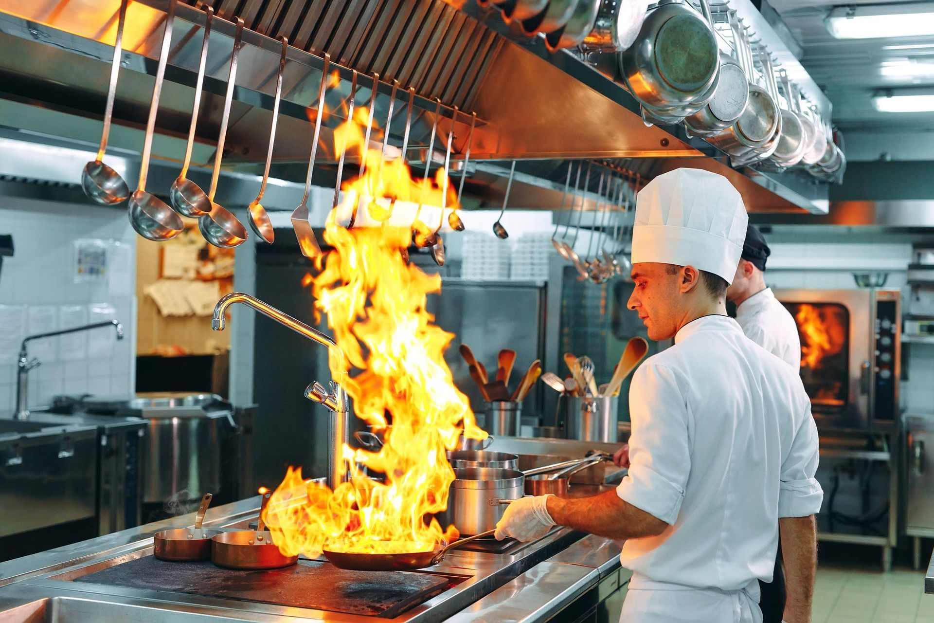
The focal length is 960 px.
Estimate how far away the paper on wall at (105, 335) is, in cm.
605.1
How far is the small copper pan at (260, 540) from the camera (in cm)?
196.5
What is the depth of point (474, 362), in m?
4.211
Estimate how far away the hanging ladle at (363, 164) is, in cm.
221.2
